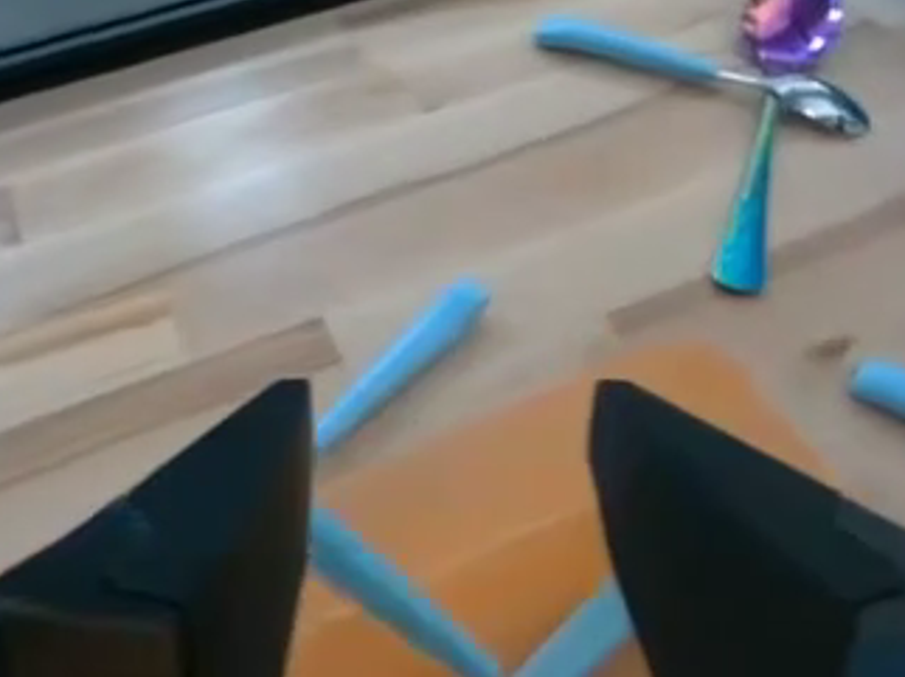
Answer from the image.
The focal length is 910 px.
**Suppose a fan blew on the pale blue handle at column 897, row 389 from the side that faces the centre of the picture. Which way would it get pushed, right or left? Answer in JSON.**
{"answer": "right"}

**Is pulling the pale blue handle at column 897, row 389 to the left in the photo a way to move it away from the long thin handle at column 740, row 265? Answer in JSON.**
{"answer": "no"}

